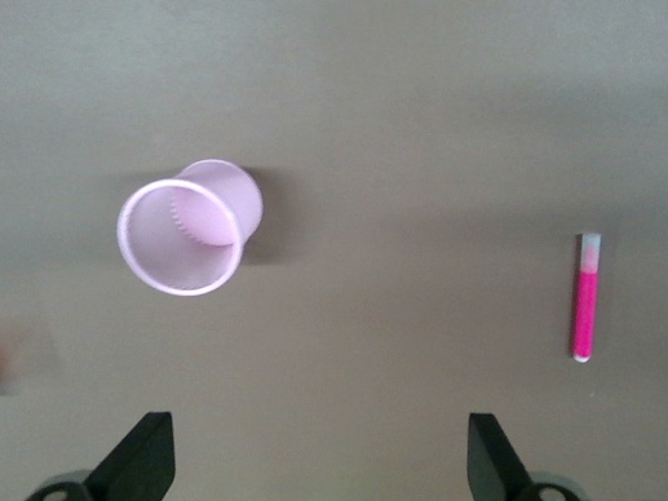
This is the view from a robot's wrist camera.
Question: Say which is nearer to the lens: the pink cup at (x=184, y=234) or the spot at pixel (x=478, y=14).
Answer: spot at pixel (x=478, y=14)

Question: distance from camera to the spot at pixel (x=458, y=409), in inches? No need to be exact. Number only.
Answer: 21

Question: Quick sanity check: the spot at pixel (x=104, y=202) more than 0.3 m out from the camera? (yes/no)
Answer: Yes

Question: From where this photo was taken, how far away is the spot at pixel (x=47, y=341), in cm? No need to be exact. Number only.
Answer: 52

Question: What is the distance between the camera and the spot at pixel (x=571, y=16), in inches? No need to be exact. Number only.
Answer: 15

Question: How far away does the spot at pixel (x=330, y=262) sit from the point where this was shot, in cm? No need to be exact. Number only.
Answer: 47

